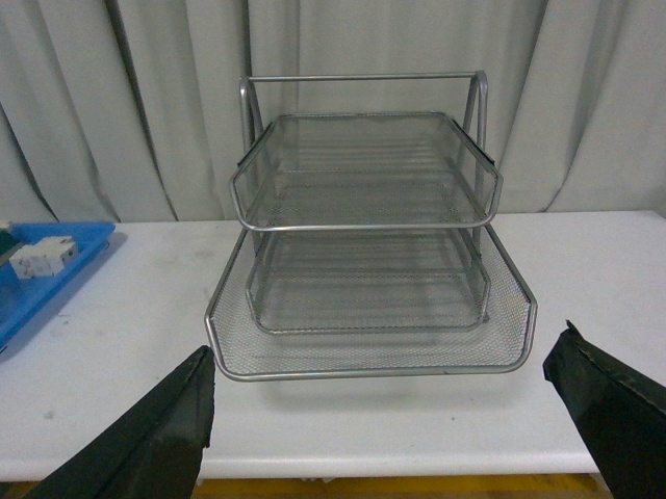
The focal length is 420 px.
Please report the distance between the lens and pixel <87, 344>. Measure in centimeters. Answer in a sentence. The z-distance from the camera to pixel <87, 344> is 48.4 centimeters.
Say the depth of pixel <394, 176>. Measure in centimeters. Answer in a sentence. Pixel <394, 176> sits 67.6 centimeters from the camera.
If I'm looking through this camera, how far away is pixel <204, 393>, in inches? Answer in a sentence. Pixel <204, 393> has a depth from the camera of 3.6 inches.
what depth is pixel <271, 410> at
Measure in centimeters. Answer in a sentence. The distance between the lens and pixel <271, 410> is 39.9 centimeters.
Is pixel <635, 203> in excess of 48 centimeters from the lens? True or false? True.
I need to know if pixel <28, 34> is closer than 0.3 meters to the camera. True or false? False.
